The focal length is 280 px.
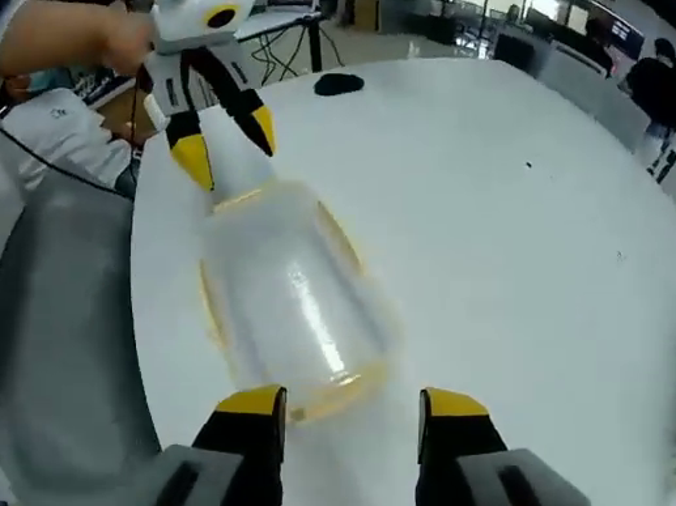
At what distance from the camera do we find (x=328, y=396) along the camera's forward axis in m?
0.204

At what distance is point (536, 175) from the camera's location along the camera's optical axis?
0.339 meters

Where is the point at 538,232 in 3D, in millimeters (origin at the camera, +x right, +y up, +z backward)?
(252, 27, -281)

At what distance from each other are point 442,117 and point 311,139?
0.788 ft

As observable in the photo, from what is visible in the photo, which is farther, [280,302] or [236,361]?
[280,302]

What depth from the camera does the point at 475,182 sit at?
0.330 metres

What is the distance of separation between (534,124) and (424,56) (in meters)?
3.388

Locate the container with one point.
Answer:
(287, 301)

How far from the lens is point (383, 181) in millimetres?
335

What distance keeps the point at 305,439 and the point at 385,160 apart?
34.1 cm

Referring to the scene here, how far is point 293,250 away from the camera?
28.6 cm

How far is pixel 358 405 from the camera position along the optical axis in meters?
0.199

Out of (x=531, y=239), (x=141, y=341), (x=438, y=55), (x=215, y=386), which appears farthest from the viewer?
(x=438, y=55)

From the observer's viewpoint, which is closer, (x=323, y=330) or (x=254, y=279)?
(x=323, y=330)

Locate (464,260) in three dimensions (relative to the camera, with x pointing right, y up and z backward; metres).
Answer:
(0.132, -0.008, -0.266)

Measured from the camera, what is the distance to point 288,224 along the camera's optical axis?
30.6 centimetres

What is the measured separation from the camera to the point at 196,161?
0.626 ft

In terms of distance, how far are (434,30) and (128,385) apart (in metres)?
5.318
